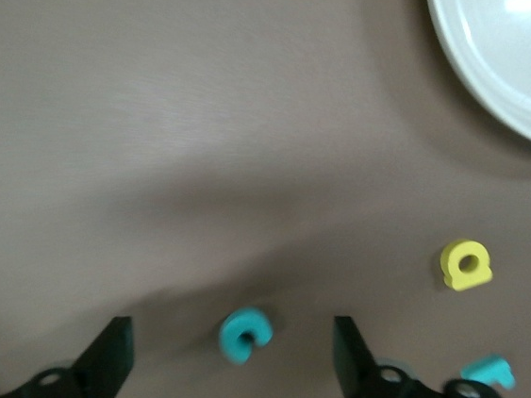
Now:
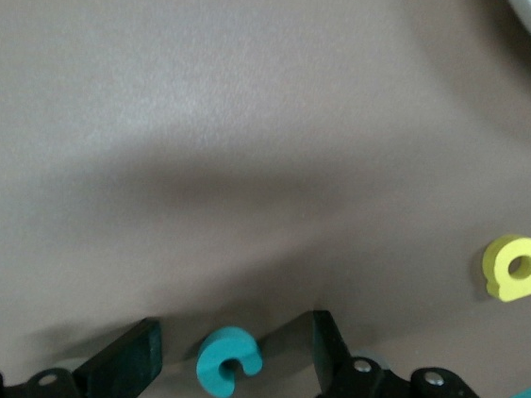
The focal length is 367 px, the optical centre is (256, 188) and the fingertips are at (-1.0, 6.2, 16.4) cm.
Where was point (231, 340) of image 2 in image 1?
[248, 317]
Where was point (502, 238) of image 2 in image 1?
[454, 241]
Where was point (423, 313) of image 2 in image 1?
[395, 300]
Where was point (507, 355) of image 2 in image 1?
[461, 332]
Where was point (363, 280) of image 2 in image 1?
[348, 273]
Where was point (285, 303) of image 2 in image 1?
[287, 289]
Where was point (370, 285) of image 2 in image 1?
[353, 277]
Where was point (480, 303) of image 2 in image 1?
[439, 292]
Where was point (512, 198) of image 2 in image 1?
[461, 211]
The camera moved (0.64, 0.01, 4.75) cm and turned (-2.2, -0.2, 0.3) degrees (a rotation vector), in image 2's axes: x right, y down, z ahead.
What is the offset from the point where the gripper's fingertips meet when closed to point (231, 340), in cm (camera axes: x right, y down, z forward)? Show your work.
In image 1: (248, 317)
Lens distortion: small
With the camera's turn undone = (248, 317) rotated by (2.2, 0.2, -0.3) degrees = (250, 301)
Shift in y = 301 - 340 = -39 px
Pixels from centre = 301 - 188 = 113 px
Depth = (focal length * move down - pixels from centre * move ahead) / shift = (367 * 0.01 - 113 * 4.75) / (-39) = (3.67 - 536.75) / (-39) = -533.08 / (-39) = 13.7 cm
Right of the camera = (x - centre x) * depth / focal length = (231 - 256) * 13.7 / 367 = -0.9 cm
Down from the camera = (y - centre y) * depth / focal length = (340 - 188) * 13.7 / 367 = 5.7 cm
From the fingertips = (right, down, depth) - fingertips = (-0.9, 5.7, 13.7) - (-1.0, 6.2, 16.4) = (0.1, -0.5, -2.7) cm
Would the fingertips close on that exact spot? maybe
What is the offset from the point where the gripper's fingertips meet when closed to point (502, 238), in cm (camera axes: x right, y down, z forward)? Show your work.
In image 1: (454, 241)
Lens distortion: small
With the camera's turn undone = (454, 241) rotated by (2.2, 0.2, -0.3) degrees = (455, 226)
Shift in x = 455 - 502 = -47 px
Pixels from centre = 455 - 256 = 199 px
Depth = (focal length * move right - pixels from centre * move ahead) / shift = (367 * 0.64 - 199 * 4.75) / (-47) = (234.88 - 945.25) / (-47) = -710.37 / (-47) = 15.1 cm
Right of the camera = (x - centre x) * depth / focal length = (502 - 256) * 15.1 / 367 = 10.1 cm
Down from the camera = (y - centre y) * depth / focal length = (238 - 188) * 15.1 / 367 = 2.1 cm
From the fingertips = (right, down, depth) - fingertips = (10.1, 2.1, 15.1) - (-1.0, 6.2, 16.4) = (11.1, -4.1, -1.3) cm
Would the fingertips close on that exact spot? no
